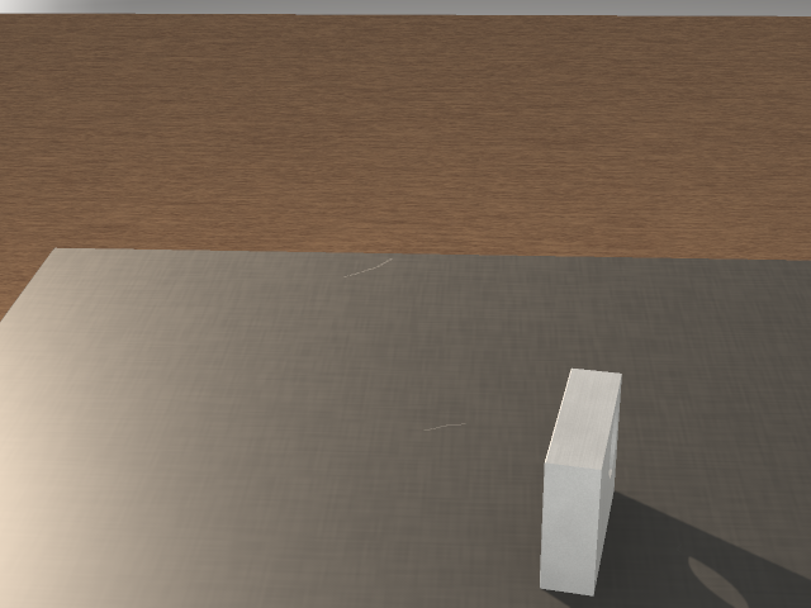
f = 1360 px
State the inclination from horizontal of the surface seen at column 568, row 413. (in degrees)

0°

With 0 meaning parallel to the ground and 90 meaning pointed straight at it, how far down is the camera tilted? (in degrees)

26°

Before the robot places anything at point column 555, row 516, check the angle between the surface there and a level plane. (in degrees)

90°

